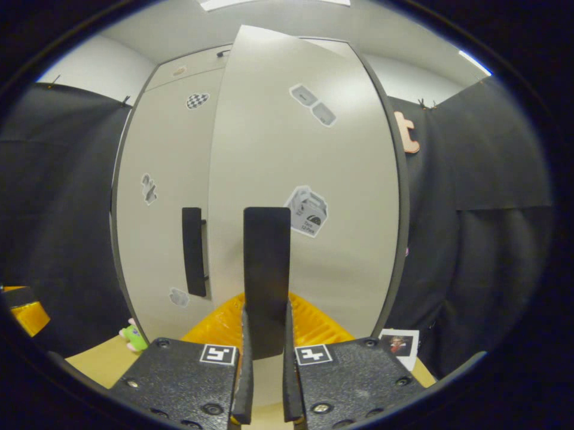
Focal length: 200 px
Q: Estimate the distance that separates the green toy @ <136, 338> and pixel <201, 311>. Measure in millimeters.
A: roughly 488 mm
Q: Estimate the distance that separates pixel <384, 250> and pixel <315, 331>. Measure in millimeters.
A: roughly 194 mm
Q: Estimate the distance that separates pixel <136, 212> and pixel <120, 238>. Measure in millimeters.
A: roughly 81 mm
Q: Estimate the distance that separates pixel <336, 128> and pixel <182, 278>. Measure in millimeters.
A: roughly 350 mm
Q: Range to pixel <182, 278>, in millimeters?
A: 270 mm or so.
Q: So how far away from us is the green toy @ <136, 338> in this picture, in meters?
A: 0.370 m or so.
